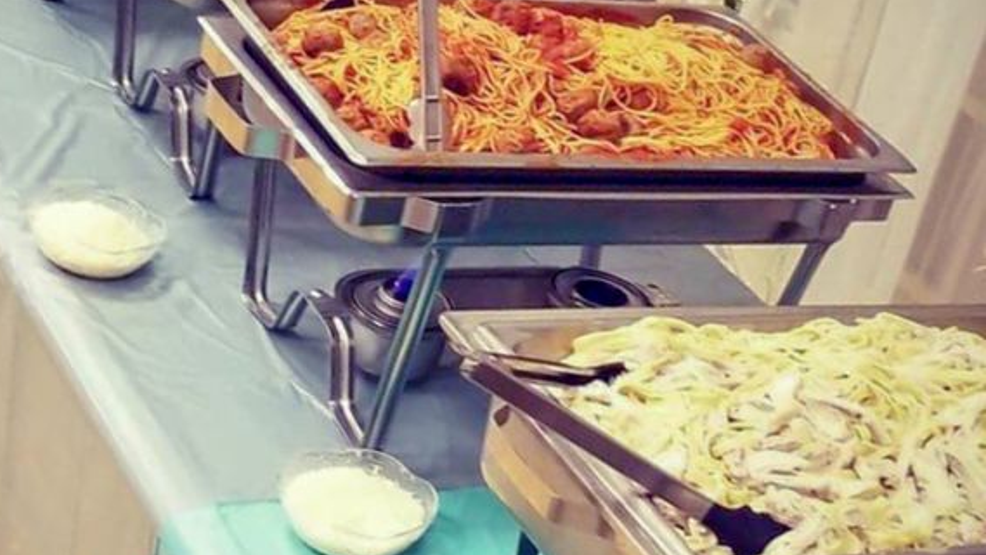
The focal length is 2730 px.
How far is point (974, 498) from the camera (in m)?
1.77
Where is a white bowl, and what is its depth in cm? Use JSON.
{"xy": [354, 519], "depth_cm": 189.6}
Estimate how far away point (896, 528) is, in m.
1.73
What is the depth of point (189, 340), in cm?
210.8
